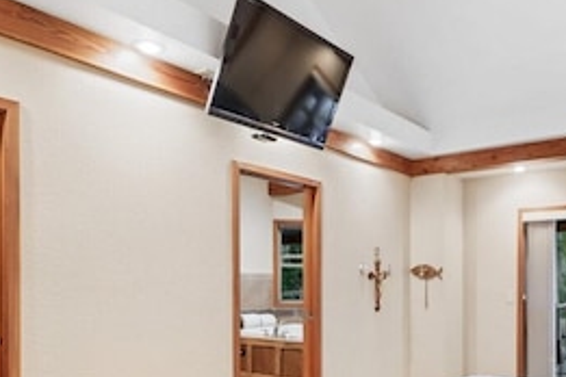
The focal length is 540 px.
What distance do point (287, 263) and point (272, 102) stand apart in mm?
3955

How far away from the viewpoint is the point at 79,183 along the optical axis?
10.2 ft

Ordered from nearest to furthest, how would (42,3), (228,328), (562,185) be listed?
(42,3) → (228,328) → (562,185)

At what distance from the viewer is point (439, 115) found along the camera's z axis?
5.03 meters

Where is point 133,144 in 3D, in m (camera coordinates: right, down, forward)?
(-0.82, -0.21, 3.36)

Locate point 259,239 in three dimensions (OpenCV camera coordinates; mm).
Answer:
(-266, 734, 7278)

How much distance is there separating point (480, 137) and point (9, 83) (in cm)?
380

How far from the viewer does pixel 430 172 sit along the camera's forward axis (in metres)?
5.66

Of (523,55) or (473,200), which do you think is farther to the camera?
(473,200)

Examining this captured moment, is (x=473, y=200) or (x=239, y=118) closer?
(x=239, y=118)

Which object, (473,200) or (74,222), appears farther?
(473,200)

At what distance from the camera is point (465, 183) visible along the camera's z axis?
581 centimetres

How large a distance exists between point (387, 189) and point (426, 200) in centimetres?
54

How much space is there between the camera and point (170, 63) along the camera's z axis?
11.6 feet

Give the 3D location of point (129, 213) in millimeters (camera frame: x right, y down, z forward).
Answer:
(-849, 182, 3277)

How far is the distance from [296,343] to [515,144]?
9.24 ft

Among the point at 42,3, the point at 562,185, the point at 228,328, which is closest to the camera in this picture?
the point at 42,3

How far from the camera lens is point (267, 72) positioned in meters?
3.44

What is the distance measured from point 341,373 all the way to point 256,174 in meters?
1.91

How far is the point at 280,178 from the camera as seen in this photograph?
424cm

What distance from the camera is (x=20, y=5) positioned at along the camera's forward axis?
2981 mm

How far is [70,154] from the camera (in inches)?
122

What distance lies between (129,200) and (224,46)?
1.01 meters
